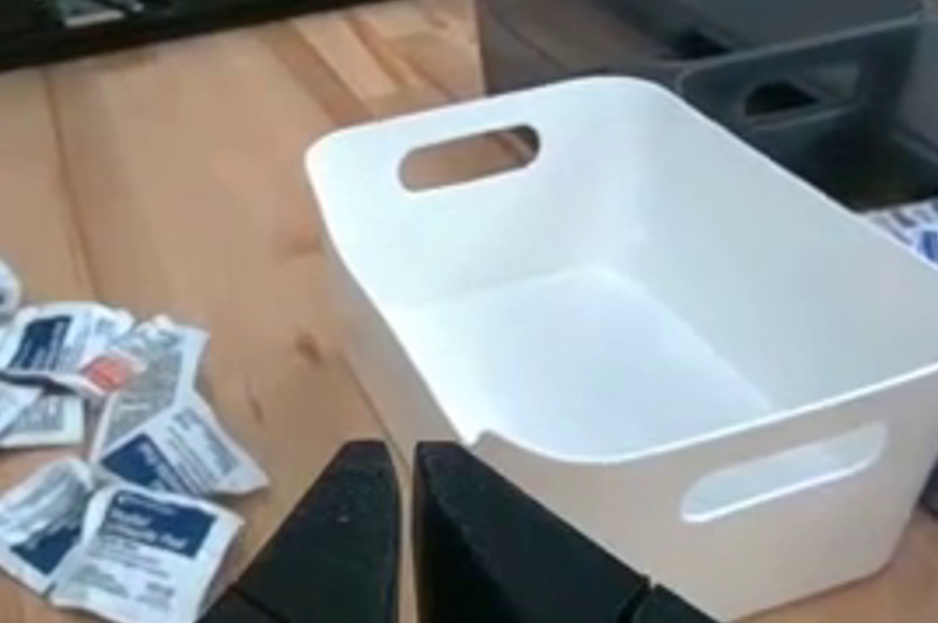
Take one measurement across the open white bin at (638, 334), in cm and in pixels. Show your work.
Actual span ≈ 21.5 cm
Edges: (317, 141), (923, 485)
Span in the image = sqrt((923 - 317)^2 + (485 - 141)^2) = 697 px
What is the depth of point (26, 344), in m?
0.44
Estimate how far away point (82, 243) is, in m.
0.53
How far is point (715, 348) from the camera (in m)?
0.41
